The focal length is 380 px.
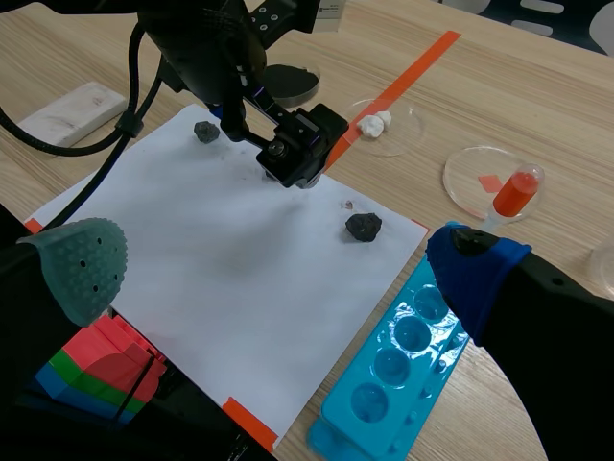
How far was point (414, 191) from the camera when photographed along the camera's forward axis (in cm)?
36.3

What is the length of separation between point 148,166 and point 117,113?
94 mm

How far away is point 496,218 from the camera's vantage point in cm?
34.1

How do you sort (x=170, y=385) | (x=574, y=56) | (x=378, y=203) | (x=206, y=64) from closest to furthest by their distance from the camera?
(x=206, y=64) → (x=170, y=385) → (x=378, y=203) → (x=574, y=56)

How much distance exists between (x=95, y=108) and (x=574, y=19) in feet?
4.194

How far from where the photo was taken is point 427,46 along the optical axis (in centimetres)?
50.2

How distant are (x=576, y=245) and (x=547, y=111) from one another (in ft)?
0.599

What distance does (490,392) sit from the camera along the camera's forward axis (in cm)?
26.1

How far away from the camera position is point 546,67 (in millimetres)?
475

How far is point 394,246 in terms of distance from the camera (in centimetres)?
32.8

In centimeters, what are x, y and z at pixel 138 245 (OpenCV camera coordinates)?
(-15.3, 1.5, 32.7)

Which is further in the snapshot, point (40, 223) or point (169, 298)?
point (40, 223)

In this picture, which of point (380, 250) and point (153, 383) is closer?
point (153, 383)

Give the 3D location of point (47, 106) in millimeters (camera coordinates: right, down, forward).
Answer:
(-293, -135, 409)

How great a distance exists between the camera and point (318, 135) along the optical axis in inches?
9.61

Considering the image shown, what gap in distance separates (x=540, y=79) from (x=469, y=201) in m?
0.236

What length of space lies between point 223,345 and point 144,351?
57 mm

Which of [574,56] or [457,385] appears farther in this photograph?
[574,56]

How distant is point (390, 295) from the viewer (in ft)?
0.992

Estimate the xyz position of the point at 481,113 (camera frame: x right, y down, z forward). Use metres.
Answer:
(0.192, -0.131, 0.426)

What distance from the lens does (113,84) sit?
0.454m

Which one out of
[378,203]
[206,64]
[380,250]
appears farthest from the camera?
[378,203]

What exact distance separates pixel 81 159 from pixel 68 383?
0.232 metres
